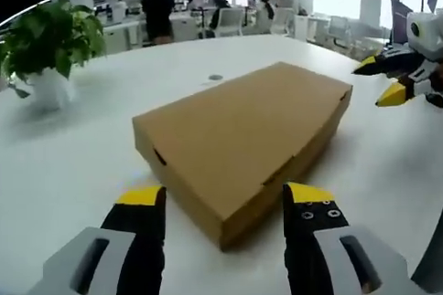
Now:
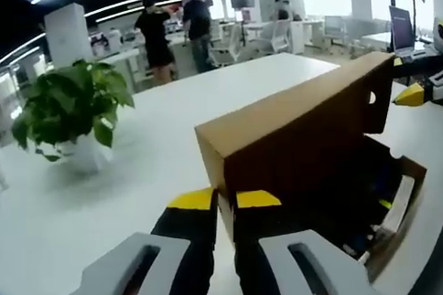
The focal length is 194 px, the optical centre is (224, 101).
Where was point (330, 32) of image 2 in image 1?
[334, 32]
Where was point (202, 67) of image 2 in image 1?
hidden
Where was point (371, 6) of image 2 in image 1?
[379, 14]
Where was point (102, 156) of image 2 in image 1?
[64, 93]
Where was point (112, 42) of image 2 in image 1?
[116, 13]
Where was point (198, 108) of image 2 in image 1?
[171, 65]
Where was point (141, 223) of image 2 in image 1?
[73, 155]
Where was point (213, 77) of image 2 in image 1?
[198, 44]
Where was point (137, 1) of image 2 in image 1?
out of view
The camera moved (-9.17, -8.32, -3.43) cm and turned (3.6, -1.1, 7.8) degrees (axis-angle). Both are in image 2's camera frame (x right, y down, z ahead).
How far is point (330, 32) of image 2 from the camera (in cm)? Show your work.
Same point in image 1: (334, 32)
Lens distortion: too large to triangulate
Depth by eye: about 409.0 cm
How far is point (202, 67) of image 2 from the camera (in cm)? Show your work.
Same point in image 1: hidden, so can't triangulate
Depth by eye: about 304.9 cm
